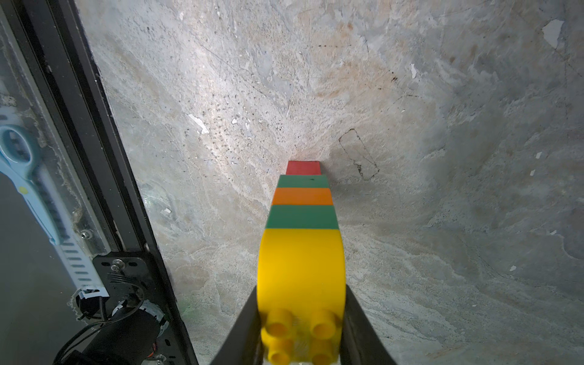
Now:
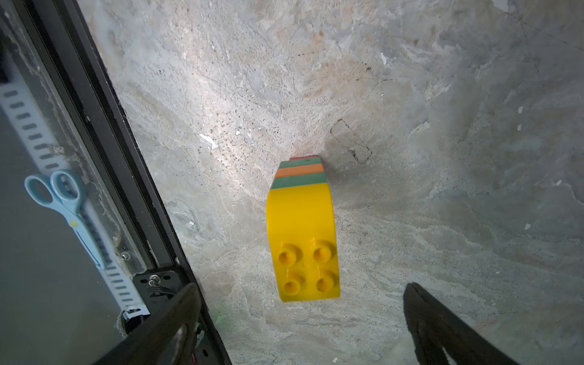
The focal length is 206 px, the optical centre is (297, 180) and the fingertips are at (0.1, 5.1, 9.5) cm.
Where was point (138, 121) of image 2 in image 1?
[114, 84]
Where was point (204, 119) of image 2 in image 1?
[197, 97]
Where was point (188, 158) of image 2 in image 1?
[172, 139]
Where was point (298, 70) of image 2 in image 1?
[315, 63]
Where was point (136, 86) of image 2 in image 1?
[115, 40]
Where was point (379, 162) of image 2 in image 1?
[384, 182]
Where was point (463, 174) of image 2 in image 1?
[465, 209]
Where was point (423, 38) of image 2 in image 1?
[461, 57]
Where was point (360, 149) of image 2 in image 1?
[367, 165]
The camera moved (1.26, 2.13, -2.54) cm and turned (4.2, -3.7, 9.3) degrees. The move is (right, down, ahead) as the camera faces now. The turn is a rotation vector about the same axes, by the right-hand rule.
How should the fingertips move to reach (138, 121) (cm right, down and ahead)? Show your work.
Match in image 1: (114, 84)
Lens distortion: small, but non-square pixels can throw off triangulation
Estimated depth ≈ 23.3 cm
Right of the camera ≈ -18.1 cm
Down from the camera ≈ -6.2 cm
Offset = (right, down, depth) - fingertips = (-18.1, -6.2, 23.3) - (0.1, 5.1, 9.5) = (-18.2, -11.3, 13.8) cm
Would the fingertips close on that exact spot? no
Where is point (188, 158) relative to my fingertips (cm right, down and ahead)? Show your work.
Match in image 1: (172, 139)
Lens distortion: small, but non-square pixels can throw off triangulation
Estimated depth ≈ 24.5 cm
Right of the camera ≈ -13.0 cm
Down from the camera ≈ -2.4 cm
Offset = (right, down, depth) - fingertips = (-13.0, -2.4, 24.5) - (0.1, 5.1, 9.5) = (-13.1, -7.5, 15.0) cm
Would the fingertips close on that exact spot? no
